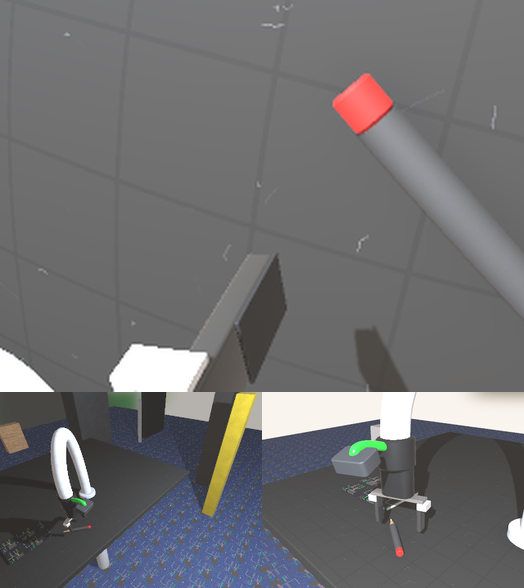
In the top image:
Q: From the camera, how far is pixel (184,92)? Round it.
A: 19 centimeters
Q: Does the marker @ (457,212) fall at a range of less than 7.7 centimeters from the camera? Reply YES or NO.
A: NO
Q: Say the depth of pixel (452,18). Round it.
A: 16 centimeters
